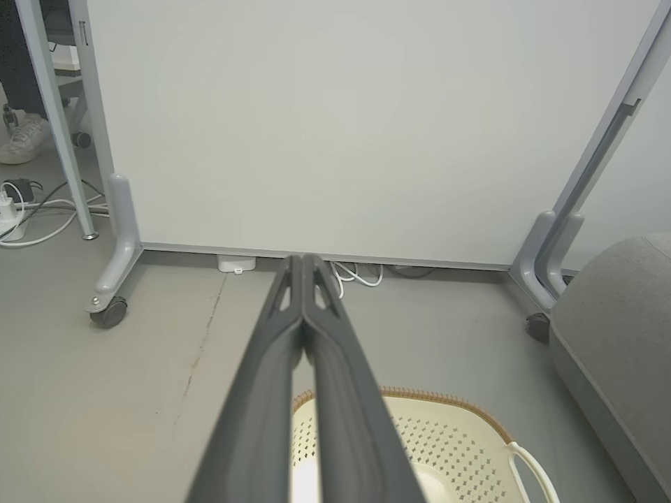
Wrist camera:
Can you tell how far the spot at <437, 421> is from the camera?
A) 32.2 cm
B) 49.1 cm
B

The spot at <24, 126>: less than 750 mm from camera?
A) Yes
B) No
B

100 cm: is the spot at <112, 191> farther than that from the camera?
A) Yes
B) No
B

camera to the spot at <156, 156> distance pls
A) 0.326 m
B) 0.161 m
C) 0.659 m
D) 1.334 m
C

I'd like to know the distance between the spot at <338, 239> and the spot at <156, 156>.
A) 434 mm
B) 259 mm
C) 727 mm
A

